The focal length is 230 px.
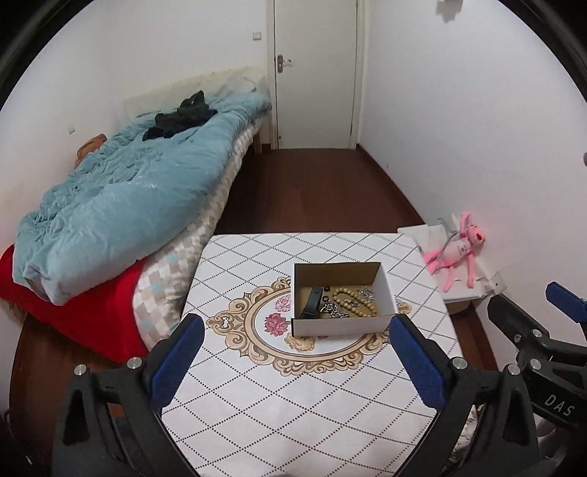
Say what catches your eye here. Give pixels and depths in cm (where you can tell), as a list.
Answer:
- blue quilt (128,201): 42.7 cm
- shiny metal chain (335,310)
- matt black band (312,302)
- floor (312,183): 168.2 cm
- tablecloth (293,396): 30.7 cm

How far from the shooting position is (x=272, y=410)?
11.38 inches

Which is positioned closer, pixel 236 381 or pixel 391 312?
pixel 236 381

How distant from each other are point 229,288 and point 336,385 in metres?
0.288

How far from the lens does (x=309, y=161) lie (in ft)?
6.545

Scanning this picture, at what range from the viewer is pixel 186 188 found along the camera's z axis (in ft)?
1.801

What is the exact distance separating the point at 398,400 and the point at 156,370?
1.250 ft

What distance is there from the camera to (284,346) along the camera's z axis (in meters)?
0.373

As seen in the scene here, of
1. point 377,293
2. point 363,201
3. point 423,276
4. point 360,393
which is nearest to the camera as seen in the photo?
point 360,393

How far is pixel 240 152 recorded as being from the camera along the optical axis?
1.109m

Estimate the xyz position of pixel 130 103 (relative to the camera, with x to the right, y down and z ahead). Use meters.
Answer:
(-1.726, -1.532, 1.504)

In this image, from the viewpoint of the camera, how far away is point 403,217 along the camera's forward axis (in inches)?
54.86

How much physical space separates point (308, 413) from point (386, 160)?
6.008ft

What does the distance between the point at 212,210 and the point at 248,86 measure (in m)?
1.598

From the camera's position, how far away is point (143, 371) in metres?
0.060

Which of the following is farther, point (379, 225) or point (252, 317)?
point (379, 225)

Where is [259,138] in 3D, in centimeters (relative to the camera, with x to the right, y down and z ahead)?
(-35.4, -110.3, 204.4)

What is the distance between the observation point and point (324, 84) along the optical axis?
68.74 inches
